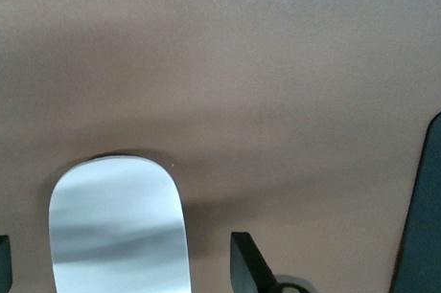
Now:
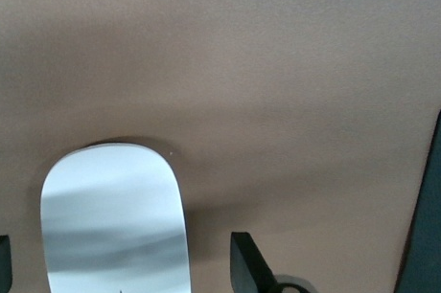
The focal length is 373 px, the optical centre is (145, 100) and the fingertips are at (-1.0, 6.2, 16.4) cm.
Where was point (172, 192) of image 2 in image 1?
[172, 201]
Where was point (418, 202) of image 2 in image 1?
[410, 209]
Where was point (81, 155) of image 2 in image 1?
[87, 167]
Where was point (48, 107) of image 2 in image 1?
[55, 121]
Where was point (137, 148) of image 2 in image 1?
[139, 161]
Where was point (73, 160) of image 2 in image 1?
[79, 172]
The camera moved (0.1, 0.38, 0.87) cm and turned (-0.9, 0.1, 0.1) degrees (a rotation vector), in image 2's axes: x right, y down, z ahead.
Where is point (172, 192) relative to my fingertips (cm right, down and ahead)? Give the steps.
Match in image 1: (172, 201)
Lens distortion: small
Corrected for the turn = (172, 201) rotated by (0.9, -0.1, -0.1) degrees = (171, 195)
Disparity in y = 195 - 192 = 3 px, too small to triangulate
Estimated depth ≈ 15.3 cm
Right of the camera = (x - centre x) × depth / focal length = (172 - 145) × 15.3 / 373 = 1.1 cm
Down from the camera = (y - centre y) × depth / focal length = (192 - 100) × 15.3 / 373 = 3.8 cm
From the fingertips = (right, down, depth) - fingertips = (1.1, 3.8, 15.3) - (-1.0, 6.2, 16.4) = (2.1, -2.4, -1.1) cm
Is that point where the fingertips would close? no
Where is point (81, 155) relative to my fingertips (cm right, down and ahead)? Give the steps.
Match in image 1: (87, 167)
Lens distortion: small
Corrected for the turn = (87, 167) rotated by (0.9, -0.1, -0.1) degrees = (87, 161)
Disparity in x = 87 - 81 = 6 px, too small to triangulate
Estimated depth ≈ 15.0 cm
Right of the camera = (x - centre x) × depth / focal length = (81 - 145) × 15.0 / 373 = -2.6 cm
Down from the camera = (y - centre y) × depth / focal length = (155 - 100) × 15.0 / 373 = 2.2 cm
From the fingertips = (right, down, depth) - fingertips = (-2.6, 2.2, 15.0) - (-1.0, 6.2, 16.4) = (-1.6, -4.0, -1.4) cm
Is that point where the fingertips would close? no
